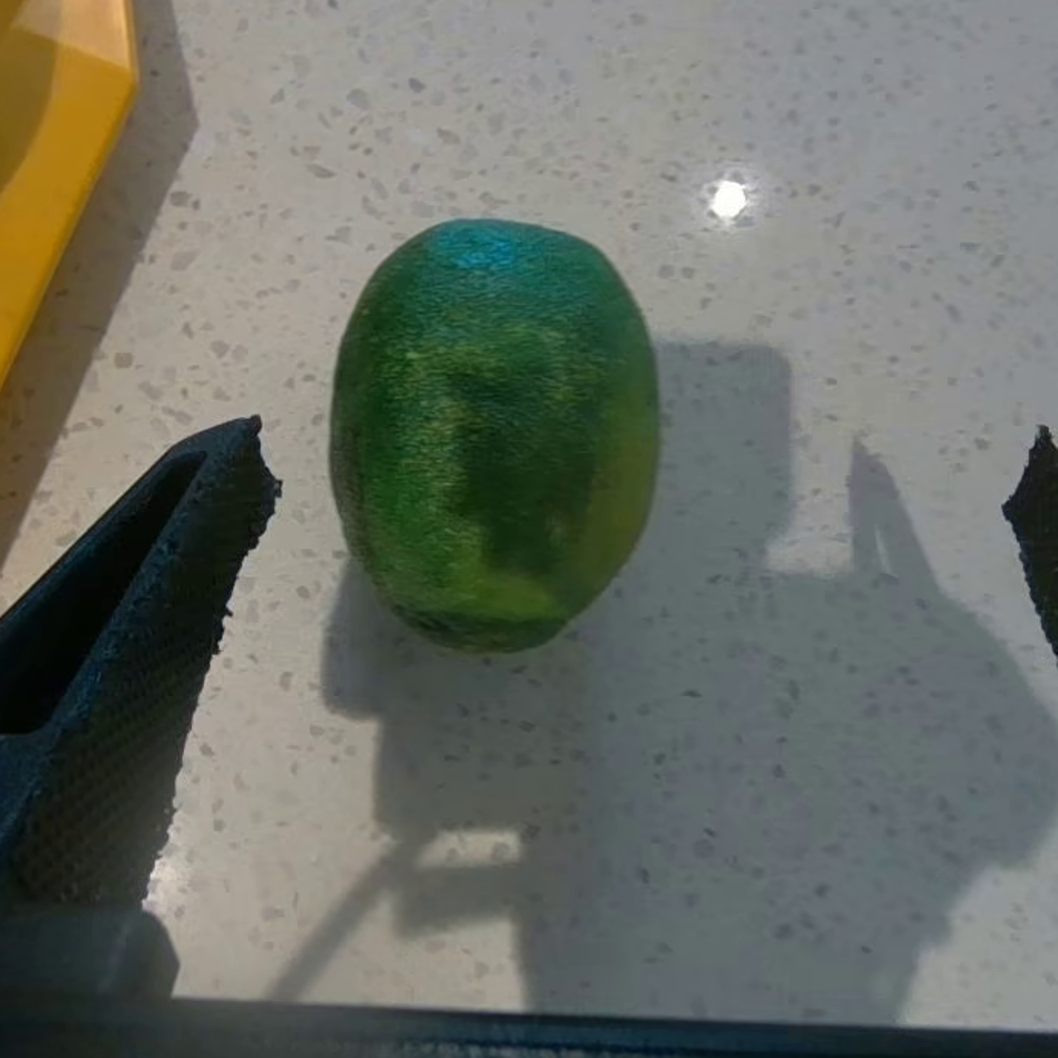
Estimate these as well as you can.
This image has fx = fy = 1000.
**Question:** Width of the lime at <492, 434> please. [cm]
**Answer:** About 6.0 centimetres.

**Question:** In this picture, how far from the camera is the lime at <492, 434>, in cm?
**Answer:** I'd estimate 16.9 centimetres.

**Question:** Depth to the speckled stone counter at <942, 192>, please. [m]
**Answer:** Estimated at 0.263 metres.

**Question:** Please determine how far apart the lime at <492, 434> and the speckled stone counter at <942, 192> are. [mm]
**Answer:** 164 millimetres

